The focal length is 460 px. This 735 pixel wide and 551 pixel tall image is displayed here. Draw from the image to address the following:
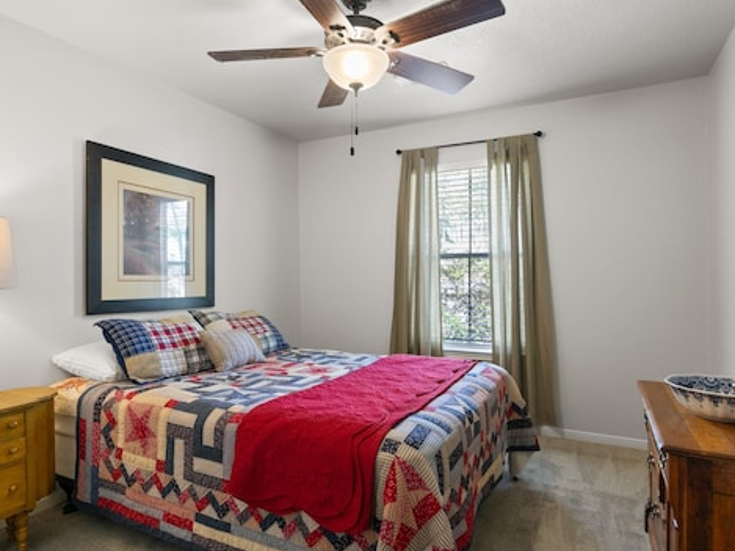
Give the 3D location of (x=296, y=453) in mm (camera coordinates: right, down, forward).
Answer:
(-275, 689, 1755)

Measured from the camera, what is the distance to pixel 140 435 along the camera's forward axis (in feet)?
7.17

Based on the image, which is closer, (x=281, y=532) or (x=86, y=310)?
(x=281, y=532)

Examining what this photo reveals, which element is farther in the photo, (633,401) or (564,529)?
(633,401)

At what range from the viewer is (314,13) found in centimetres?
194

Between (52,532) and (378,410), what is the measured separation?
6.15 ft

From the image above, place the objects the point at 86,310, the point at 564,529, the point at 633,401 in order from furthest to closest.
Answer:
the point at 633,401
the point at 86,310
the point at 564,529

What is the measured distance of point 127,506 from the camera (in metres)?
2.22

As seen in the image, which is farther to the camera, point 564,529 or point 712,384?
point 564,529

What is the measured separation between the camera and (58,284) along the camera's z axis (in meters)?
2.70

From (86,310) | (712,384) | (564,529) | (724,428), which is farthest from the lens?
(86,310)

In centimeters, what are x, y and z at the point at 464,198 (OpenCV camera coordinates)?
(87, -69, 414)

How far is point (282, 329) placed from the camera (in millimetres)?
4628

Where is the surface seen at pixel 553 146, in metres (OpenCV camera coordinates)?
(1.52, -1.05, 3.79)

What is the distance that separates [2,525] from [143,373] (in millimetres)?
1050

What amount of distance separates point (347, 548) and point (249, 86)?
3.08 m

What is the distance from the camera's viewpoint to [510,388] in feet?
9.40

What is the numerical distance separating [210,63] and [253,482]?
2.62 metres

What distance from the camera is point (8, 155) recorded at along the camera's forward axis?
2469 millimetres

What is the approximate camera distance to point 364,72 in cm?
209

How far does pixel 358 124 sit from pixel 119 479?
339cm

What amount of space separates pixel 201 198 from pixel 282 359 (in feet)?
4.88

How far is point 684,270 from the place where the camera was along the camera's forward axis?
3.40 meters
